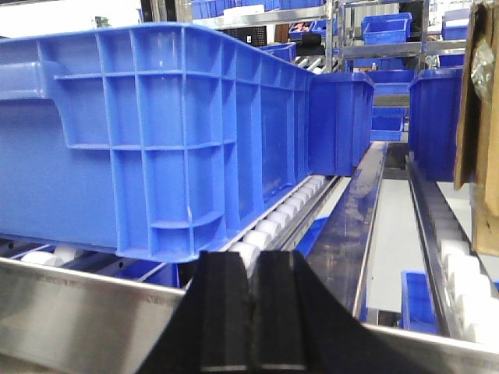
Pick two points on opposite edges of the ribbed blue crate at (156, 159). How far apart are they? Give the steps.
Physical size: about 16.3 cm
Edge pixels: (156, 23), (156, 259)
Size in the image = 259 - 23 = 236 px
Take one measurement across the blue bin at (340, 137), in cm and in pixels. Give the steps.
Physical size: about 16.8 cm
Edge pixels: (339, 174), (342, 73)
Size in the image = sqrt((342 - 339)^2 + (174 - 73)^2) = 101 px
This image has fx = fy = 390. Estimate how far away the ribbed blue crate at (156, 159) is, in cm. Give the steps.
Depth = focal length * physical size / size in the image = 390 * 16.3 / 236 = 26.9 cm
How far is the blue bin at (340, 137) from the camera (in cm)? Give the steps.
Depth = focal length * physical size / size in the image = 390 * 16.8 / 101 = 64.9 cm
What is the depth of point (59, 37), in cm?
27.7
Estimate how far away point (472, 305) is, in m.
0.245
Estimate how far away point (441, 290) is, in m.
0.293
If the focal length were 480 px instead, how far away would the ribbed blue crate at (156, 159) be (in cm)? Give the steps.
Depth = focal length * physical size / size in the image = 480 * 16.3 / 236 = 33.2 cm
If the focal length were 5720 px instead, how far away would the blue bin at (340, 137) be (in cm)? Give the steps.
Depth = focal length * physical size / size in the image = 5720 * 16.8 / 101 = 951.4 cm
